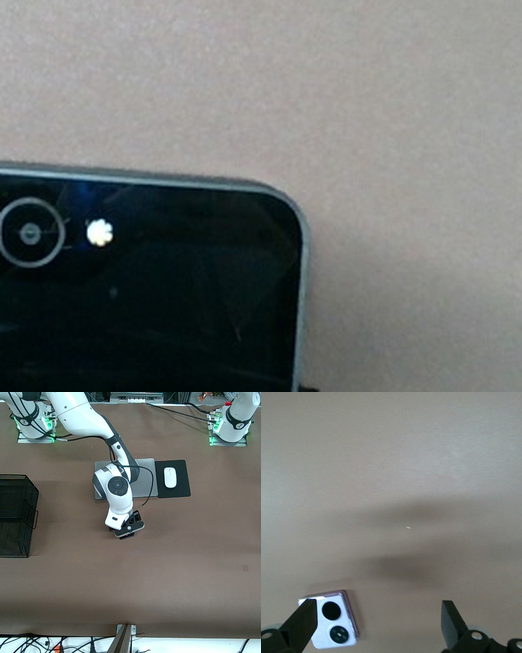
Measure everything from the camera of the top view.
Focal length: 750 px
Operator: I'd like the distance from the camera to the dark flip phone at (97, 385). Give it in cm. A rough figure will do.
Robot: The dark flip phone at (97, 385) sits about 14 cm away.
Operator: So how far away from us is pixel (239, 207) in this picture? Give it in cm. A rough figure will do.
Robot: Its depth is about 14 cm.
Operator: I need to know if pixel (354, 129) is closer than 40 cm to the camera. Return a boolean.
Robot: true
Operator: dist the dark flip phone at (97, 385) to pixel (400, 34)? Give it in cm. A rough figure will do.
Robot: I get 9 cm.
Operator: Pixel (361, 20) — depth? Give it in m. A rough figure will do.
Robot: 0.15 m or so.
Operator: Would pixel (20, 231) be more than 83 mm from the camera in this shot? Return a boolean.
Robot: true
